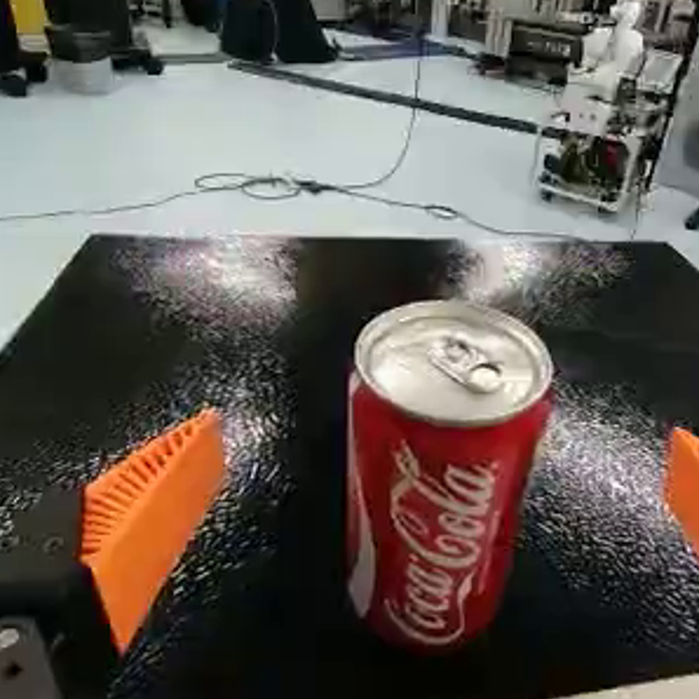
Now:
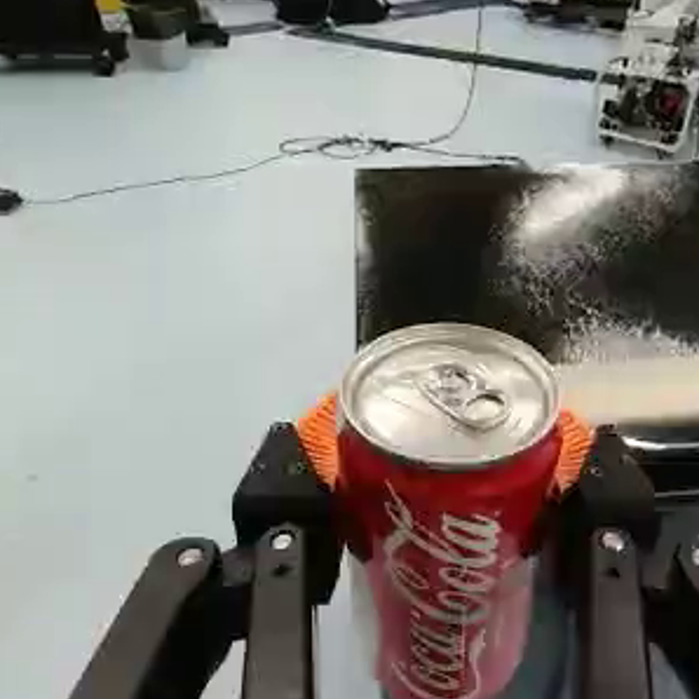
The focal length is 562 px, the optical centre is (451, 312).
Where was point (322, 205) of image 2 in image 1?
[228, 249]
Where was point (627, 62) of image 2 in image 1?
[568, 117]
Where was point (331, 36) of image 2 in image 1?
[274, 73]
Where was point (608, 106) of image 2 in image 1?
[549, 160]
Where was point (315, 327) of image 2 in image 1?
hidden
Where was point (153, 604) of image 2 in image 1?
on the gripper
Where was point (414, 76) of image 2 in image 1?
[355, 118]
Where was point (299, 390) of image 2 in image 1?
hidden
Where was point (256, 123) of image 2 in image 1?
[174, 156]
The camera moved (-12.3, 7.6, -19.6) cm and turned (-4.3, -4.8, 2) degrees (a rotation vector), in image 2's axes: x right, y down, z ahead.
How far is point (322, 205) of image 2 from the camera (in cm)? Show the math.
Match in image 1: (228, 249)
Lens distortion: small
With the camera's turn undone = (228, 249) rotated by (4.3, 4.8, -2) degrees = (276, 215)
Disparity in x = 276 - 322 = -46 px
Pixels from centre = 276 - 451 = -175 px
Depth = (focal length * move right - pixels from centre * move ahead) / disparity = (562 * (-12.3) - (-175) * (-19.6)) / (-46) = (-6912.6 - 3430) / (-46) = -10342.6 / (-46) = 224.8 cm
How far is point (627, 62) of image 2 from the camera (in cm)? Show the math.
Match in image 1: (568, 117)
Lens distortion: small
With the camera's turn undone = (568, 117) rotated by (4.3, 4.8, -2) degrees = (614, 59)
Disparity in x = 614 - 627 = -13 px
Pixels from centre = 614 - 451 = 163 px
Depth = (focal length * move right - pixels from centre * move ahead) / disparity = (562 * (-12.3) - 163 * (-19.6)) / (-13) = (-6912.6 - (-3194.8)) / (-13) = -3717.8 / (-13) = 286.0 cm
